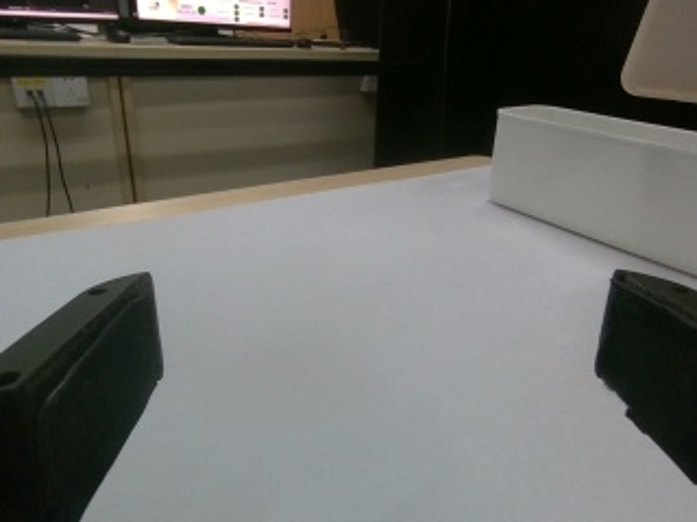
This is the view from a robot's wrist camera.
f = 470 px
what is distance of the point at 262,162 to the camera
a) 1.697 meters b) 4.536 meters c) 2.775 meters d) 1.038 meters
a) 1.697 meters
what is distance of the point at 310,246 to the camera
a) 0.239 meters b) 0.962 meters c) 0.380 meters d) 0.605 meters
c) 0.380 meters
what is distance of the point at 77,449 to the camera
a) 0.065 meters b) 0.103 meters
a) 0.065 meters
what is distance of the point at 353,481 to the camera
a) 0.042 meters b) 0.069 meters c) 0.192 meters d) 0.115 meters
c) 0.192 meters
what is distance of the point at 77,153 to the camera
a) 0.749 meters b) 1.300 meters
b) 1.300 meters
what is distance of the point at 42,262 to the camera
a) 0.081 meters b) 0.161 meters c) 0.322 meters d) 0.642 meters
c) 0.322 meters
